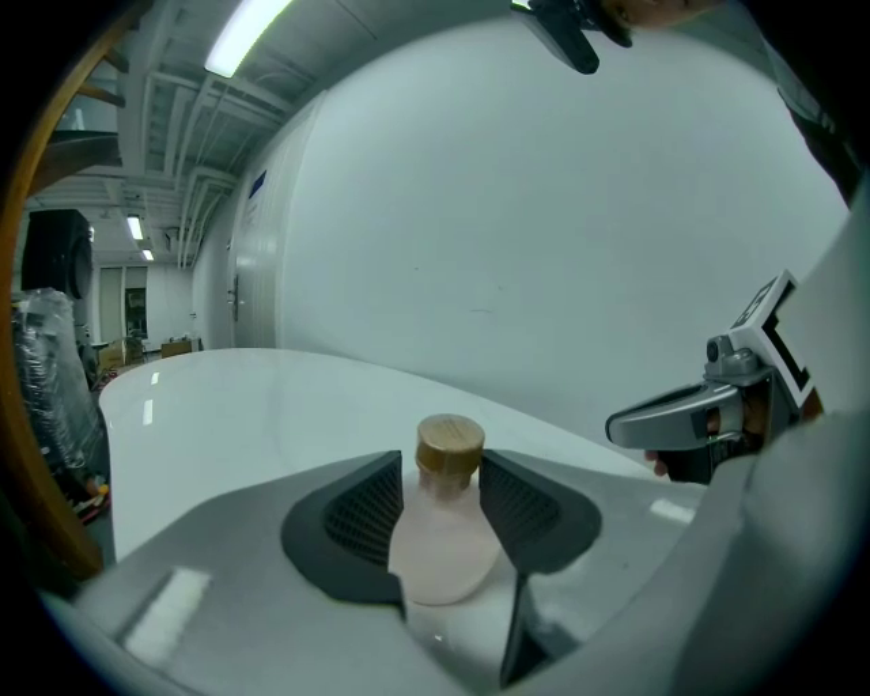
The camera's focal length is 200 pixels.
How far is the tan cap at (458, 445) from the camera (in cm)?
8.4
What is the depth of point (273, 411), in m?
0.252
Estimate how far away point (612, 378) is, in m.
0.294
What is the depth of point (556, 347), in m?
0.332
